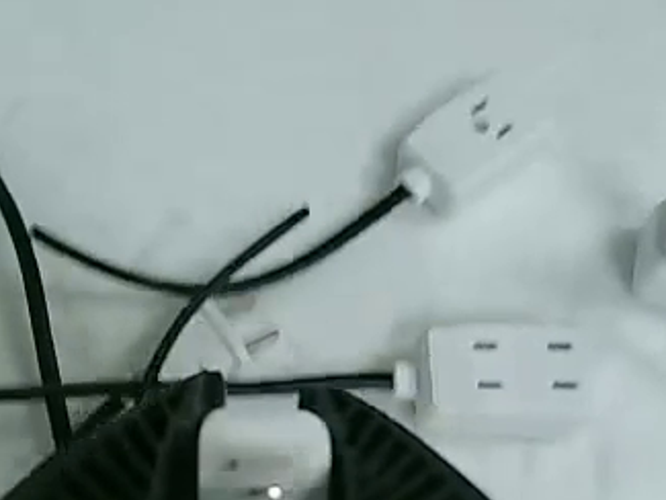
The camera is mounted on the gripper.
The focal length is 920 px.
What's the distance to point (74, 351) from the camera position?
About 27.5 cm

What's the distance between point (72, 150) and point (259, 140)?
About 6.3 cm

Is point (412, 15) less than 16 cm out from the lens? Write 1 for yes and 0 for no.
0

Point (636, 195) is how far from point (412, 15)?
About 10.9 cm

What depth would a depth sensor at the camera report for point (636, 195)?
About 32.7 cm

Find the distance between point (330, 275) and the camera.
About 29.8 cm

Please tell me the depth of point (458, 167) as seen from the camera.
About 30.7 cm

